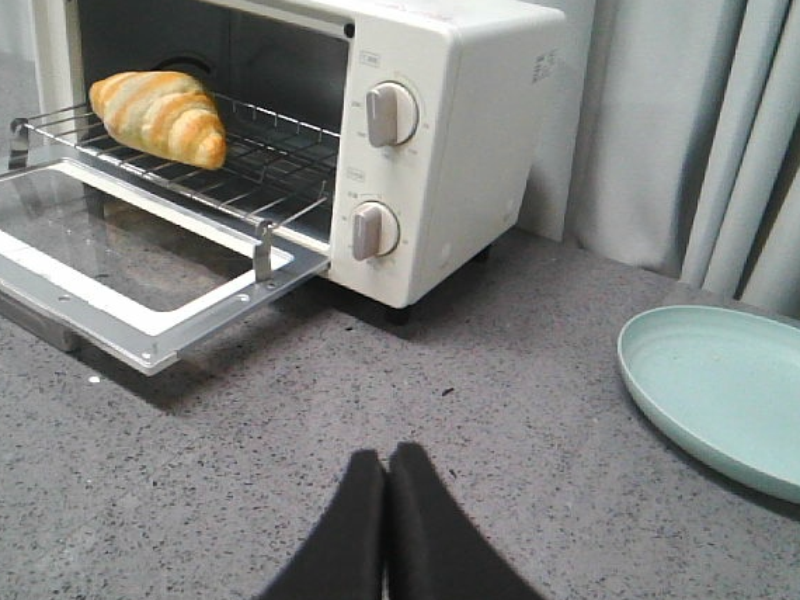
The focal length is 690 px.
### From the gripper camera's point of view, where exactly is the bread? Please answer with x, y, z in centimeters using the axes x right, y down, z forward.
(-16.2, -13.7, 48.1)

